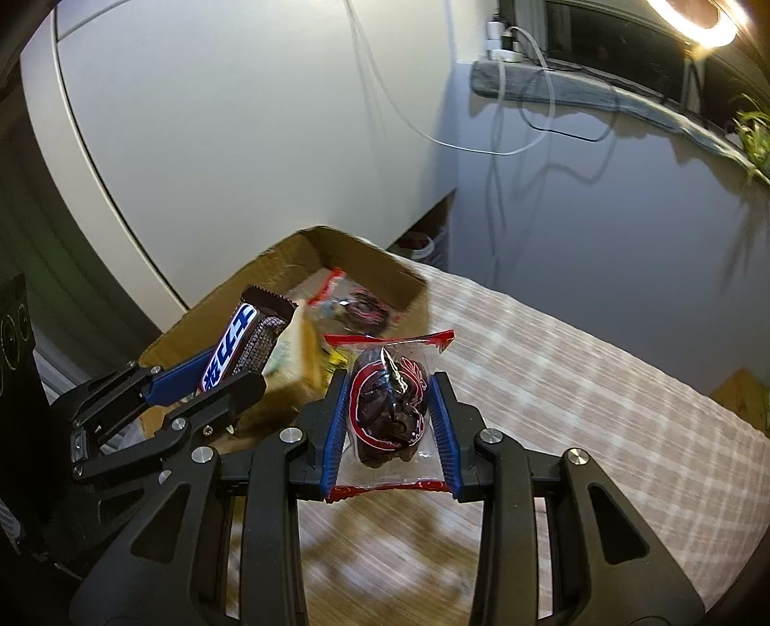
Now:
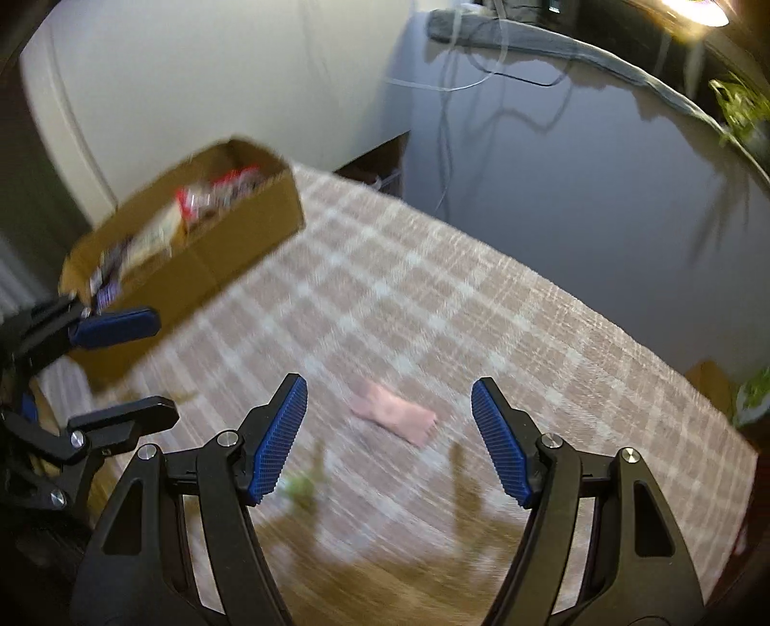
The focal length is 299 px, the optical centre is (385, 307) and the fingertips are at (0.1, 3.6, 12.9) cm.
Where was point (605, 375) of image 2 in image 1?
[651, 413]
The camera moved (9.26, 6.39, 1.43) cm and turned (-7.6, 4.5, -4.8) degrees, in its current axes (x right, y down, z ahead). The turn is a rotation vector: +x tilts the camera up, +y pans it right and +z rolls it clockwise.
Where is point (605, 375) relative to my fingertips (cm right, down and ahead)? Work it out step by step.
In image 1: (651, 413)
Lens distortion: too large to triangulate
Estimated depth ≈ 17.9 cm
Right of the camera ≈ 16.9 cm
Down from the camera ≈ 5.2 cm
Offset = (right, down, depth) - fingertips = (16.9, 5.2, 17.9) - (0.1, 3.6, 12.9) = (16.8, 1.6, 5.0) cm
Would the fingertips close on that exact spot? no
